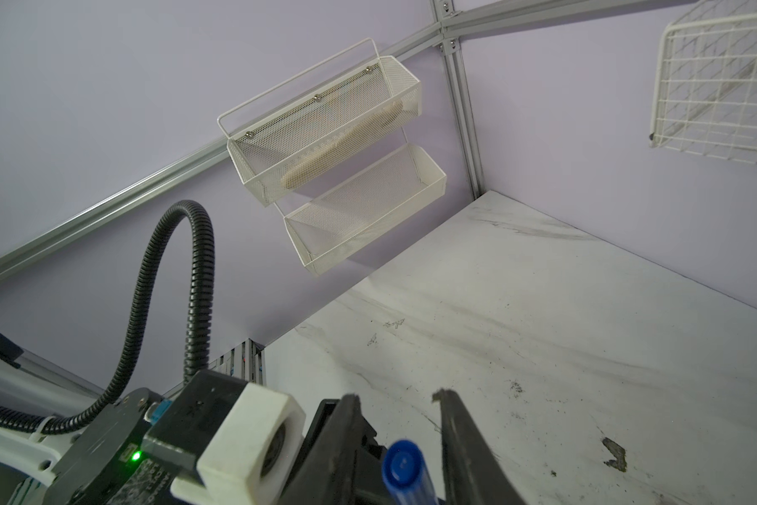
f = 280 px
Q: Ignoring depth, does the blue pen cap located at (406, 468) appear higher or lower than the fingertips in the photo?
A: In the photo, the blue pen cap located at (406, 468) appears lower than the fingertips.
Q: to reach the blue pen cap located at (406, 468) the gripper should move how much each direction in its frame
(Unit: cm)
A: Should be 0.4 cm to the right, 0.3 cm down and 1.6 cm back.
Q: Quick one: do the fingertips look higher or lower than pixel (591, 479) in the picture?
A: In the picture, the fingertips appear higher than pixel (591, 479).
